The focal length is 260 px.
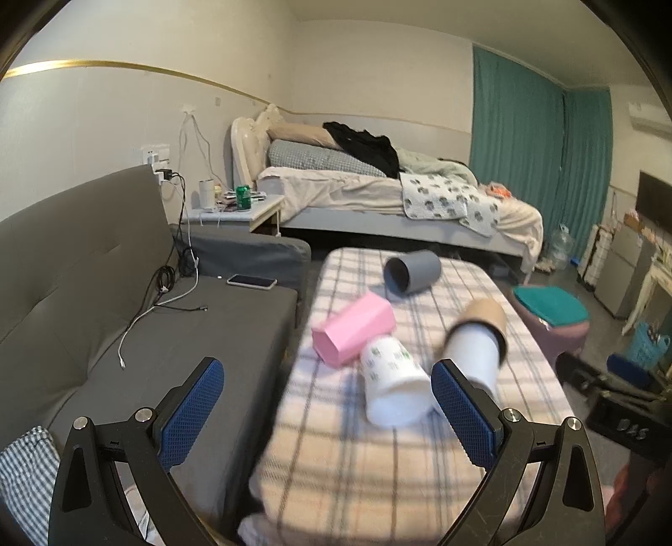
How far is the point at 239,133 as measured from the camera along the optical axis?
4.232 ft

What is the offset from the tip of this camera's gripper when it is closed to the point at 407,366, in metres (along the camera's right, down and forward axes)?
(0.074, 0.039, 0.094)

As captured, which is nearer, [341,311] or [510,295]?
[341,311]

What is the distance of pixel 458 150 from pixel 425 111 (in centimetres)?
60.7

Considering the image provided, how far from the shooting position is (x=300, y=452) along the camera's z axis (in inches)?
8.05

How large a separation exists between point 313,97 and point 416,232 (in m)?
2.187

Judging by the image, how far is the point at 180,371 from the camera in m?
0.506

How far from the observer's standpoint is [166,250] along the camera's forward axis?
0.785 metres

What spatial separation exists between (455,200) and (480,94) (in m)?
2.222

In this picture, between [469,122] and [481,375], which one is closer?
[481,375]

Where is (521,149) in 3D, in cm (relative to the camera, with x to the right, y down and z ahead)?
(248.7, -177.0, 224.8)

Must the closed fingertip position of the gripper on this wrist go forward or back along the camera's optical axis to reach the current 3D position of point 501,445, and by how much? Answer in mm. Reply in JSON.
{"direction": "back", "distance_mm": 77}

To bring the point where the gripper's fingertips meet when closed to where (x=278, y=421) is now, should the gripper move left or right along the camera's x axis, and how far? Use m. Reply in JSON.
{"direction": "left", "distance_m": 0.049}

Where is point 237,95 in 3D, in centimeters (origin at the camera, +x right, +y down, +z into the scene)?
(-59.7, -127.3, 128.4)

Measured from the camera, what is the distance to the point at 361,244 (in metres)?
1.683

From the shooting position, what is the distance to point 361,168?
1.514 metres

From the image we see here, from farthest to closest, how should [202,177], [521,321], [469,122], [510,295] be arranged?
[469,122] → [202,177] → [510,295] → [521,321]

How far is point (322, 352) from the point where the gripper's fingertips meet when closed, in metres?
0.178

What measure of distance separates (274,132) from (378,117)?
4.831ft

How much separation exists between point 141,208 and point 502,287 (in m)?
2.107

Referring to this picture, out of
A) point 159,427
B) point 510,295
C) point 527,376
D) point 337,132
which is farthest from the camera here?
point 337,132

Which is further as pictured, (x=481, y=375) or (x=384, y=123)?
(x=384, y=123)

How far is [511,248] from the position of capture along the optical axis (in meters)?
1.408

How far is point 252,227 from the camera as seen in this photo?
3.513ft

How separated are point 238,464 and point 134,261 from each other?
0.657m

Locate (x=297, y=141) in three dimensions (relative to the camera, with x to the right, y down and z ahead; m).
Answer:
(-0.213, -1.045, 1.631)

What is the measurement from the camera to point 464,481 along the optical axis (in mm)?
167
